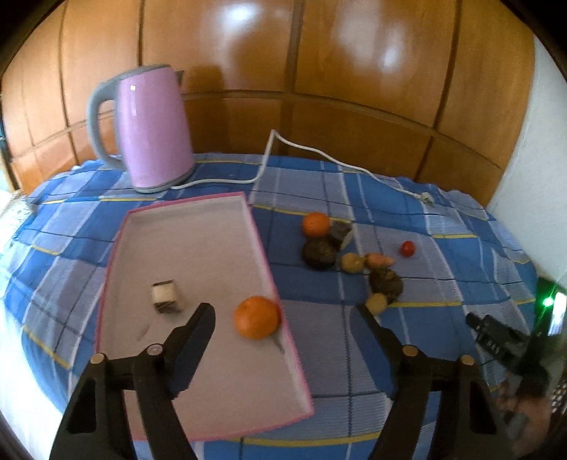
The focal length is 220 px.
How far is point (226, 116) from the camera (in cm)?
43.3
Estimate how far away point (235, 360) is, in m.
0.176
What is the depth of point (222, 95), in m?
0.396
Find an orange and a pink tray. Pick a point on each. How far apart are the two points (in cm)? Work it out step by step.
Orange: at (257, 317), depth ≈ 17.6 cm
Pink tray: at (247, 387), depth ≈ 15.9 cm
Difference in the image plane ≈ 6.4 cm
Depth difference = 17.6 − 15.9 = 1.7 cm
Straight-line distance = √(difference in the image plane² + depth difference²) = √(6.4² + 1.7²) = 6.6 cm
